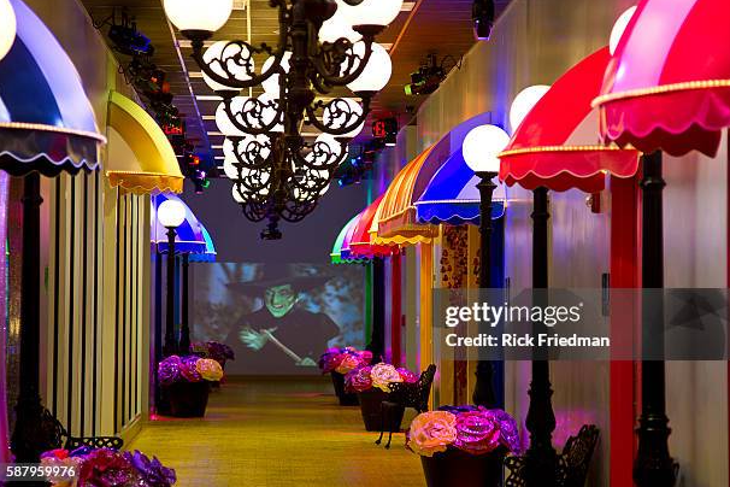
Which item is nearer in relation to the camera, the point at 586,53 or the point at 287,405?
the point at 586,53

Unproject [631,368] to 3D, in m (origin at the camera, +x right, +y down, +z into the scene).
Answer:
(1.53, 0.71, 7.74)

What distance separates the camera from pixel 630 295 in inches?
302

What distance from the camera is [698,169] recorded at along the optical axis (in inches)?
244

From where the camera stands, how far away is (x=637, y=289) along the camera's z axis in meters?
7.73

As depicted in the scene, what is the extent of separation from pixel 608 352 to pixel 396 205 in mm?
4802

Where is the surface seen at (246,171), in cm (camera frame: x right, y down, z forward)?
(-116, -70, 1322)

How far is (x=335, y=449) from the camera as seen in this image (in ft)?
48.3

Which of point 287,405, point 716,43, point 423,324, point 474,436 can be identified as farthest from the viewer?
point 287,405

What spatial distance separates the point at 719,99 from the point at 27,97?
271 centimetres

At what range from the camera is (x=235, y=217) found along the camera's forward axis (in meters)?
28.9

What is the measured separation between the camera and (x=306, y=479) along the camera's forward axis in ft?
39.5

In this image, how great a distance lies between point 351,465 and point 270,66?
7.31 meters

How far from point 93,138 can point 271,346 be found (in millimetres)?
23236

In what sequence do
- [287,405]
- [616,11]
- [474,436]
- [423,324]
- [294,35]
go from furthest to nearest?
[287,405] → [423,324] → [474,436] → [616,11] → [294,35]

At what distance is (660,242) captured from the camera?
4.52 m

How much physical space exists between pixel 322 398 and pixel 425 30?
37.8 feet

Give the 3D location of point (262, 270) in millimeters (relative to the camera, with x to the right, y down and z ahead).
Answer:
(-2211, 582, 28985)

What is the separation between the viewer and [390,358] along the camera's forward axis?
2195 cm

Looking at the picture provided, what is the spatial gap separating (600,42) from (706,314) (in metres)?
2.63

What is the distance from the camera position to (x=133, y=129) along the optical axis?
12226mm

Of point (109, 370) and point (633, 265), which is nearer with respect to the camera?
point (633, 265)

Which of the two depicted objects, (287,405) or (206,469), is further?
(287,405)
